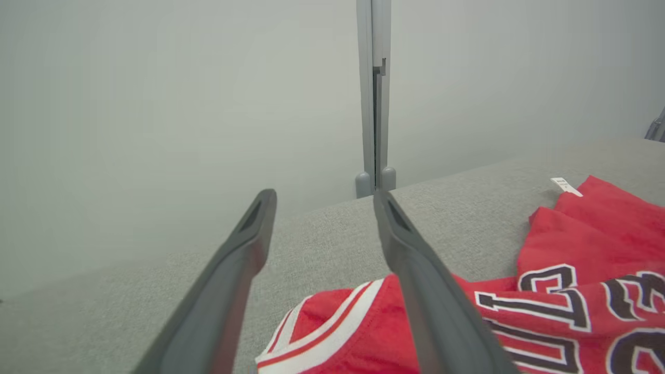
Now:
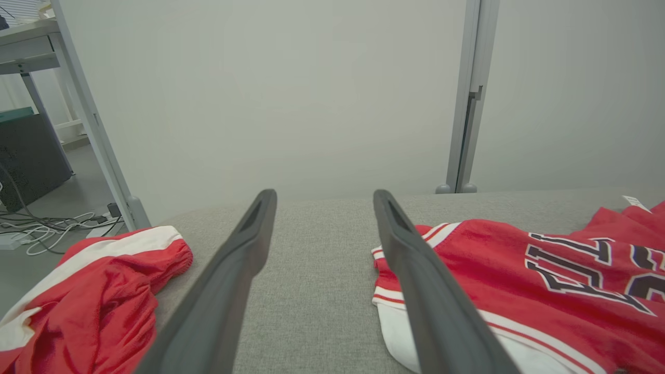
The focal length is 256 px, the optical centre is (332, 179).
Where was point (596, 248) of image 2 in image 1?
[568, 308]
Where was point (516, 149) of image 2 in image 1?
[428, 124]
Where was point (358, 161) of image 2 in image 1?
[259, 164]
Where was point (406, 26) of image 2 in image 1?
out of view
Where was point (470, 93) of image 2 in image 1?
[374, 68]
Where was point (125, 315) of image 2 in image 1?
out of view
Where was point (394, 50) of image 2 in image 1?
[273, 19]
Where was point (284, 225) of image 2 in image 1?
[129, 318]
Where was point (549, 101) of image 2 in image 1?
[454, 68]
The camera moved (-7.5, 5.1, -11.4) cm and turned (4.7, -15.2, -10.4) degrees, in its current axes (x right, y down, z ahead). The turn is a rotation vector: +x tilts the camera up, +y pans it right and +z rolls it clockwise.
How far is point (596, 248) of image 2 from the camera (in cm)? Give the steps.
Match in image 1: (568, 308)
Lens distortion: too large to triangulate
Estimated depth ≈ 20.8 cm
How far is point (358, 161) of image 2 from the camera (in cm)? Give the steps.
Match in image 1: (259, 164)
Lens distortion: small
Corrected for the turn = (259, 164) rotated by (-4.7, 15.2, 10.4) degrees = (330, 179)
Shift in x = 330 - 358 = -28 px
Pixels from centre = 330 - 332 = -2 px
Depth = (focal length × move right - pixels from centre × move ahead) / shift = (256 × (-7.5) - (-2) × (-11.4)) / (-28) = (-1920 - 22.8) / (-28) = -1942.8 / (-28) = 69.4 cm
